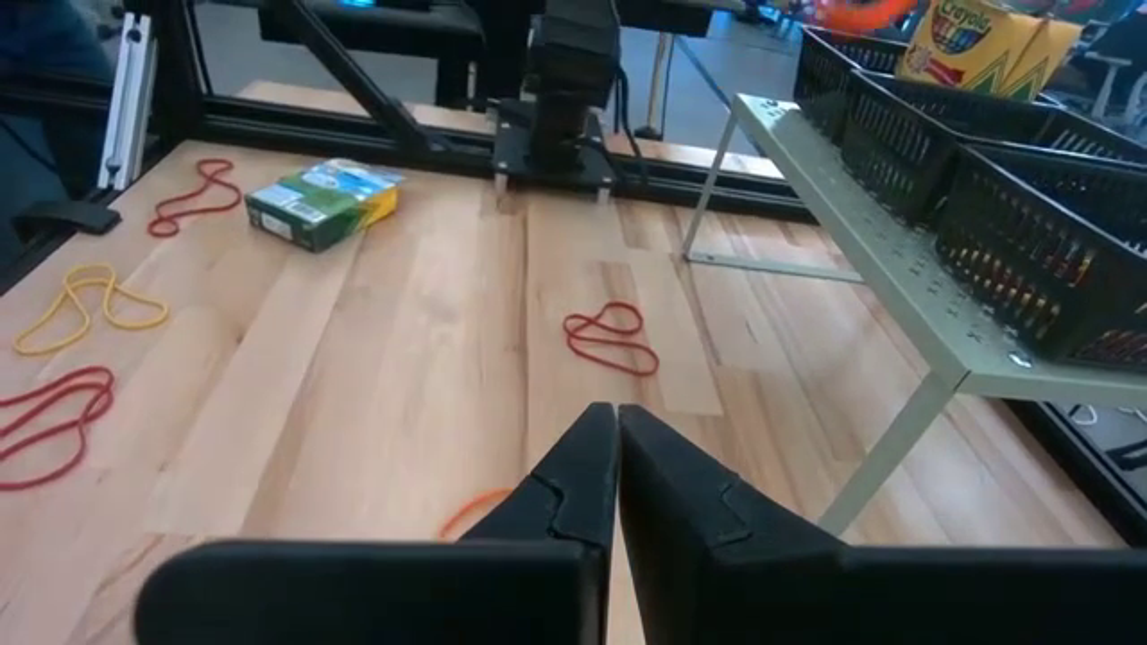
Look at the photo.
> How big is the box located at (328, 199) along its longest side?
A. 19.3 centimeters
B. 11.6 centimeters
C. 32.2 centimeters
B. 11.6 centimeters
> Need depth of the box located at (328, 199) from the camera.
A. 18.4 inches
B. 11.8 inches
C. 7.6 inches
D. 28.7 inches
A. 18.4 inches
